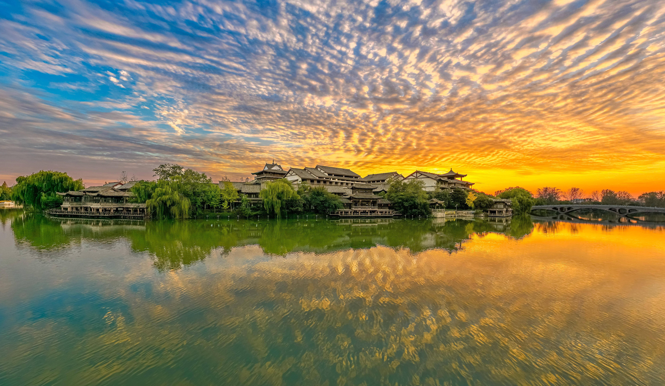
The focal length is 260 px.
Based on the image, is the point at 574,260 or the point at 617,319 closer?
the point at 617,319

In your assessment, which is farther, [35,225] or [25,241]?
[35,225]

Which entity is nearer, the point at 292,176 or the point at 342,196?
the point at 342,196

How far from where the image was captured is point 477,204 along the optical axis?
176 feet

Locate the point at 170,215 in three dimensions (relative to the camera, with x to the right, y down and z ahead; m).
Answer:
(-23.17, 3.25, 36.78)

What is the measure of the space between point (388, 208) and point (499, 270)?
115 ft

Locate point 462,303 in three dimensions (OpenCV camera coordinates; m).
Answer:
(5.24, 4.44, 10.39)

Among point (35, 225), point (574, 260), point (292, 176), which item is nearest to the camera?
point (574, 260)

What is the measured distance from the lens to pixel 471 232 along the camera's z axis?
30.3 metres

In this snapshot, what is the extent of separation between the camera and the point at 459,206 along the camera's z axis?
56.6 meters

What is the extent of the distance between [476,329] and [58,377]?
11388 millimetres

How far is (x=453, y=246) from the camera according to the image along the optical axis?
2194cm

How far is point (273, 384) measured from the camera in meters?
6.03

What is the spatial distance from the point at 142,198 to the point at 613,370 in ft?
154

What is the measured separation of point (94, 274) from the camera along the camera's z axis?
12.9 metres

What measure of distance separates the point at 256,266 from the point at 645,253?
94.7ft

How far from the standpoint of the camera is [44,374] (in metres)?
6.14

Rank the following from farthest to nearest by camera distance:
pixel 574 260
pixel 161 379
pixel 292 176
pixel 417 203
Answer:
1. pixel 292 176
2. pixel 417 203
3. pixel 574 260
4. pixel 161 379

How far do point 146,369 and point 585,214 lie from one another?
95.9 metres

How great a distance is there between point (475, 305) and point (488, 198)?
50.1 m

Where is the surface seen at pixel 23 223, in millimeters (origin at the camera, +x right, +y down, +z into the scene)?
(-36459, 3637, 30344)

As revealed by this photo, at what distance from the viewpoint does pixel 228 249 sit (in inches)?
752

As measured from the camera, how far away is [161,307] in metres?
9.59
